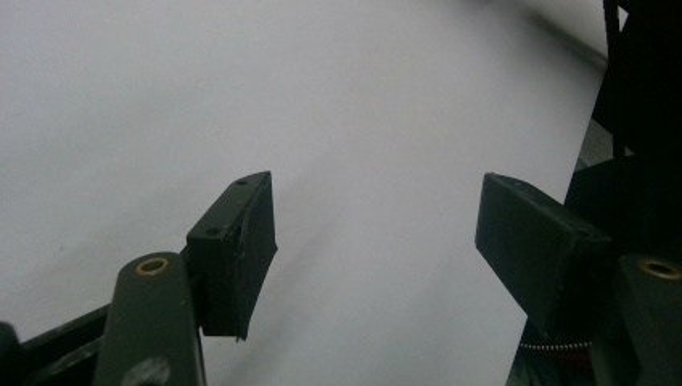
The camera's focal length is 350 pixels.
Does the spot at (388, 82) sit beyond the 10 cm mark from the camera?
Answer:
yes
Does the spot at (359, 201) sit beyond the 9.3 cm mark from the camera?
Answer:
yes
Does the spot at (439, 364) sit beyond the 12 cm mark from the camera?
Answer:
yes
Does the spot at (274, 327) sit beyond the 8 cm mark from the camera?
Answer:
yes
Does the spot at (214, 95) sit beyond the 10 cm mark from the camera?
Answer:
yes
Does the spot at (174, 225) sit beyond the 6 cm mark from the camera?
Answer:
yes
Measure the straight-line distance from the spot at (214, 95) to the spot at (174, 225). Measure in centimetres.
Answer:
~7.6 cm
